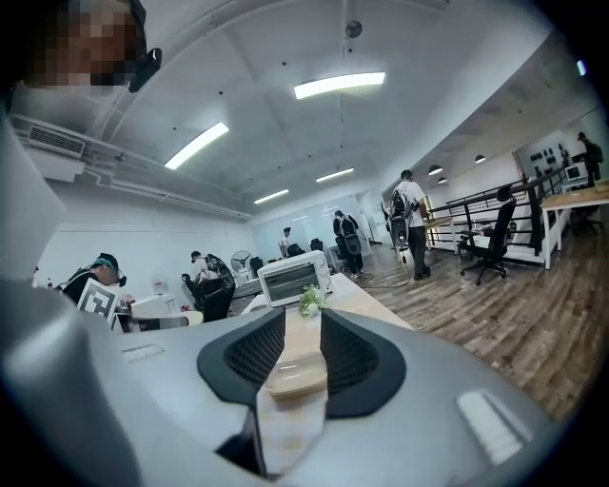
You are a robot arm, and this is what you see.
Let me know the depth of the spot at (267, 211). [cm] 550.2cm, roughly.
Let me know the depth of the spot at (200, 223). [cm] 356.3cm, roughly.
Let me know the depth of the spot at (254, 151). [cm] 330.8cm, roughly.
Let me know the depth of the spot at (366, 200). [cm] 514.1cm, roughly.
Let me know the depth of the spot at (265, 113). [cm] 223.9cm, roughly.
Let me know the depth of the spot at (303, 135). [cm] 320.9cm, roughly.
